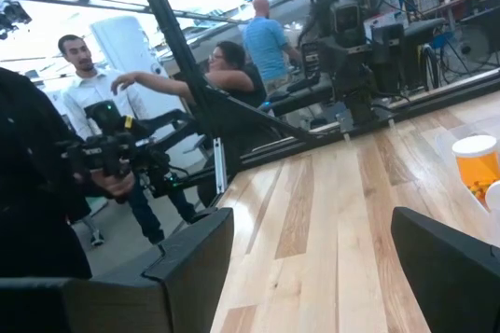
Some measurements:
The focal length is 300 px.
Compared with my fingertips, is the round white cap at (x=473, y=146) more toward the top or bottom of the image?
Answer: top
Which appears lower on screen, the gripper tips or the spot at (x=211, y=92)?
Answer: the gripper tips
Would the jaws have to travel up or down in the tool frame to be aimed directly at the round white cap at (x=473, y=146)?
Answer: down
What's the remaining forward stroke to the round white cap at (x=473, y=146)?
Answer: 229 millimetres
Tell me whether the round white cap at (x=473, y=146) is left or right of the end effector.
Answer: right
